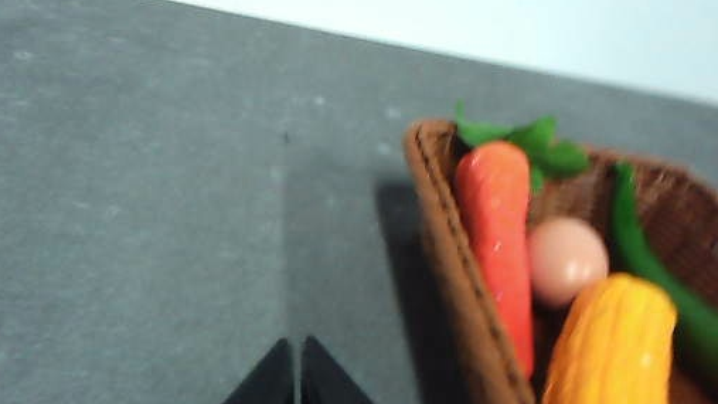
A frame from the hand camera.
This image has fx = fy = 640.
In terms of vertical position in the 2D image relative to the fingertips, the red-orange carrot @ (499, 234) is further up.
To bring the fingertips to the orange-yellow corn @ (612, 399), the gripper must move 11 cm right, 8 cm down and 9 cm forward.
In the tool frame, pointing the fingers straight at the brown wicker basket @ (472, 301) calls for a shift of 7 cm right and 6 cm down.
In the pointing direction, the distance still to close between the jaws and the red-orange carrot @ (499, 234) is 19 cm.
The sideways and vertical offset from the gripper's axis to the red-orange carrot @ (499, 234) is 10 cm right and 6 cm down.
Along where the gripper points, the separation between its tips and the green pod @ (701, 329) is 17 cm.
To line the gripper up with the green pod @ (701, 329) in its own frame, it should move 20 cm right and 10 cm down.
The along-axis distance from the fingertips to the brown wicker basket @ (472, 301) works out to 12 cm.
